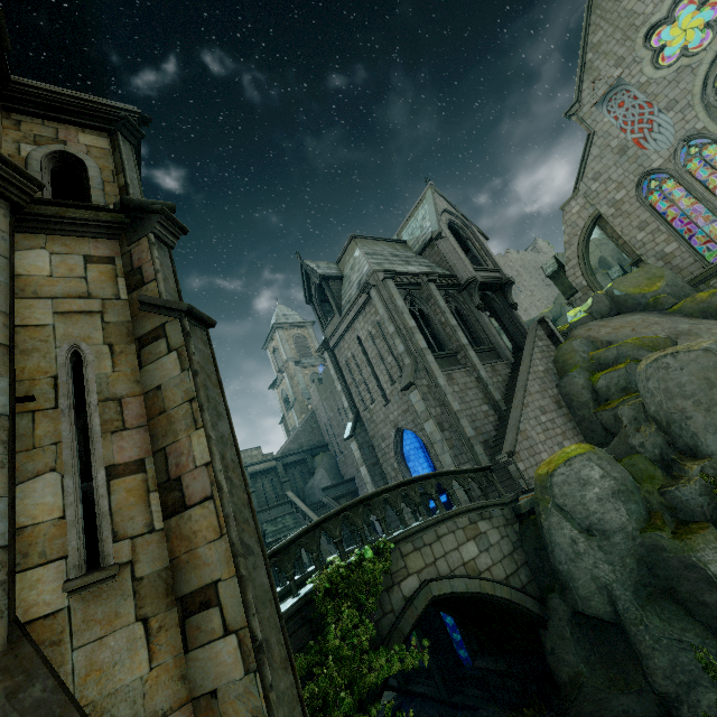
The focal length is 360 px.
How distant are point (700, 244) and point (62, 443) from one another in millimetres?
39681

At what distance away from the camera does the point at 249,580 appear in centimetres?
407

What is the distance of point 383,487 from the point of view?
9938mm

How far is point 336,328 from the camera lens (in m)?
23.5

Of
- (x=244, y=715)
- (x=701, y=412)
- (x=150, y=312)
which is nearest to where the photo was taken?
(x=244, y=715)

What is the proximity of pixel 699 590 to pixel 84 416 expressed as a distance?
16.5m

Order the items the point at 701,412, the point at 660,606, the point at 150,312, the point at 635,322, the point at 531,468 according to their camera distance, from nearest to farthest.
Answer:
the point at 150,312, the point at 660,606, the point at 701,412, the point at 531,468, the point at 635,322

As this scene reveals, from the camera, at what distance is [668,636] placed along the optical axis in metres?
8.27

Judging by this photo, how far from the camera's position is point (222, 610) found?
3.98m

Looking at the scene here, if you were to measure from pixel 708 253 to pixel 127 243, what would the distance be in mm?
37361

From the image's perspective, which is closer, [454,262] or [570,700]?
[570,700]

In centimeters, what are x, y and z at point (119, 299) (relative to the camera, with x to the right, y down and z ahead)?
(-388, -95, 581)

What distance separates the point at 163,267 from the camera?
20.1 ft

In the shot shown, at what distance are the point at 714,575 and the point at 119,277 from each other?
1349 cm

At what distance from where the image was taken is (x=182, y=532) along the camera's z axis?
4.39m

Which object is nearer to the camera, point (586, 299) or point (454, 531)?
point (454, 531)

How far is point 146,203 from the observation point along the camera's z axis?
6262 millimetres

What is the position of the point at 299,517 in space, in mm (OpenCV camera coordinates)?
(-4158, 11207, 25344)

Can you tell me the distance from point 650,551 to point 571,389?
9.21m

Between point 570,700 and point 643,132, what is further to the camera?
point 643,132

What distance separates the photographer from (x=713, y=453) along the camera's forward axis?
365 inches

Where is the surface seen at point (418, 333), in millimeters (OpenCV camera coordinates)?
(3025, -1272, 18094)

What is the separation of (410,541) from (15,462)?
8.33m
